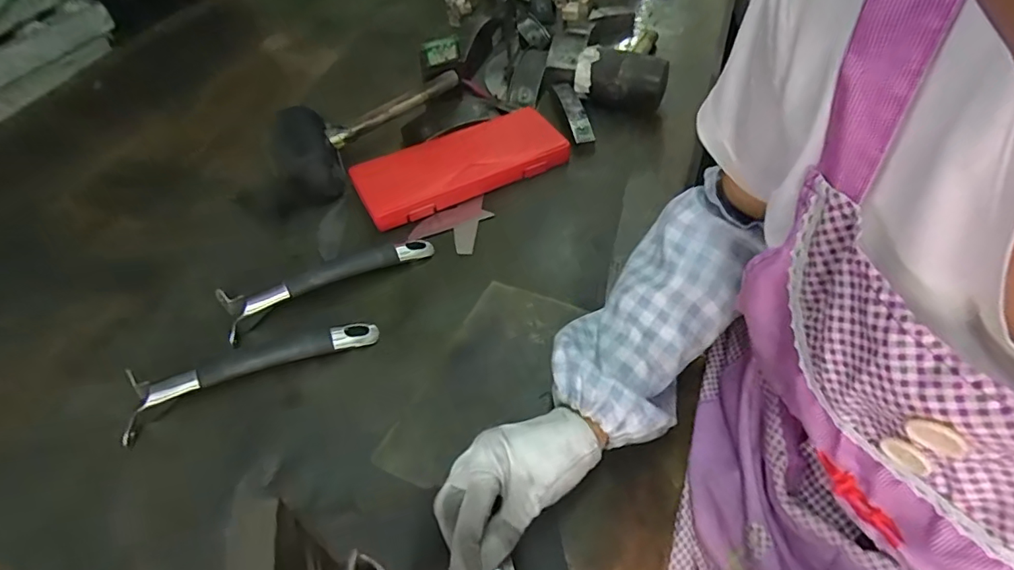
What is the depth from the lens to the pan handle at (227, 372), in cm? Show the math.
Opposite edges: (121, 435), (378, 327)
Physical span parallel to the image plane ~ 24.5 cm
Apparent span = sqrt((378 - 121)**2 + (435 - 327)**2) = 279 px
Focal length ~ 520 px
Depth = focal length * physical span / apparent span = 520 * 24.5 / 279 = 45.7 cm
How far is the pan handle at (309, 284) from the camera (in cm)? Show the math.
Opposite edges: (226, 311), (435, 249)
Physical span parallel to the image plane ~ 22.0 cm
Apparent span = sqrt((435 - 226)**2 + (311 - 249)**2) = 218 px
Depth = focal length * physical span / apparent span = 520 * 22.0 / 218 = 52.5 cm
